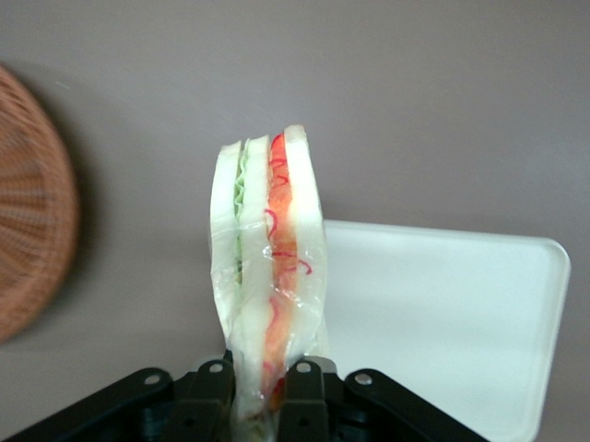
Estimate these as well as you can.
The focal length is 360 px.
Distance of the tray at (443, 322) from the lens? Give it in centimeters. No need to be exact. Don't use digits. Forty-two centimetres.
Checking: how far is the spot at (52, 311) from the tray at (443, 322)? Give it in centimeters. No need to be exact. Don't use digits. Forty-three centimetres.
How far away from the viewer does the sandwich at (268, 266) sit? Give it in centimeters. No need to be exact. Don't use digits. Fourteen centimetres.
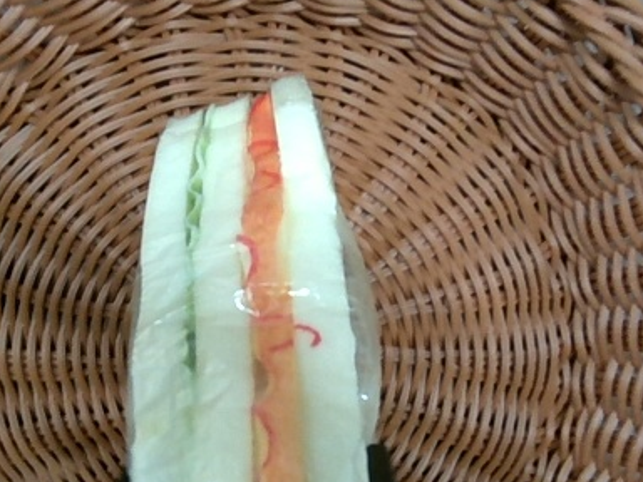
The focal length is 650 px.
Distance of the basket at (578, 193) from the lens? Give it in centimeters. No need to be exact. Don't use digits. Twenty-one centimetres.
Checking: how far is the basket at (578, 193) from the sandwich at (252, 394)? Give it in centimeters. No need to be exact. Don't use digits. Thirteen centimetres.
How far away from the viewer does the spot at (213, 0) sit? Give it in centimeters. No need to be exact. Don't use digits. Twenty-one centimetres.
